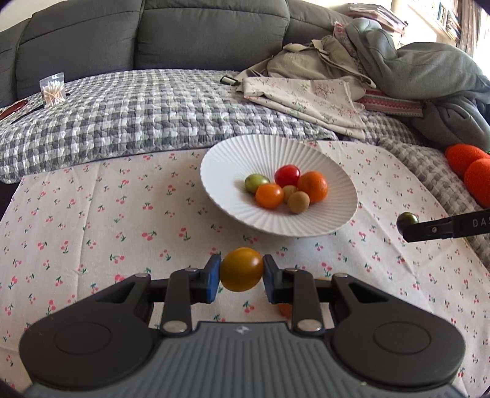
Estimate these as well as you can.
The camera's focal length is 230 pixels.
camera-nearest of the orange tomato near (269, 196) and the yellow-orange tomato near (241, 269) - The yellow-orange tomato.
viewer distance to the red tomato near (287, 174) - 304 mm.
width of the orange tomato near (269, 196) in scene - 36 mm.
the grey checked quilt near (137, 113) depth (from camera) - 353 mm.
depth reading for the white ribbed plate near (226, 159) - 319 mm.
